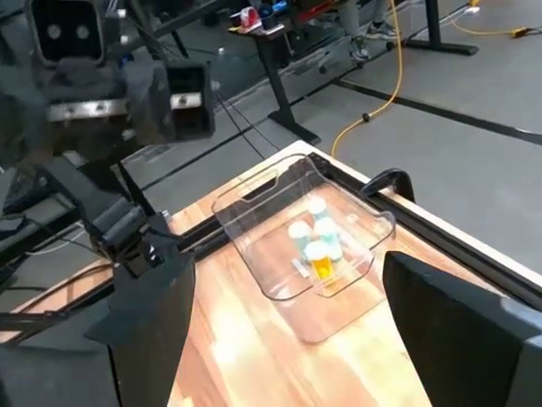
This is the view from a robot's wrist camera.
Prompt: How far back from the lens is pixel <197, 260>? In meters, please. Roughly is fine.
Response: ~0.63 meters.

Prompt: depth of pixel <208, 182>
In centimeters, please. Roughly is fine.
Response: ~254 centimeters.

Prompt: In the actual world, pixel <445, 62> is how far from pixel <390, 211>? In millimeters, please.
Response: ~2676 millimeters.

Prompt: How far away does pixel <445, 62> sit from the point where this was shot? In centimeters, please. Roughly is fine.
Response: ~274 centimeters.

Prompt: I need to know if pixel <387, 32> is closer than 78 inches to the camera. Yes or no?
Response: No.

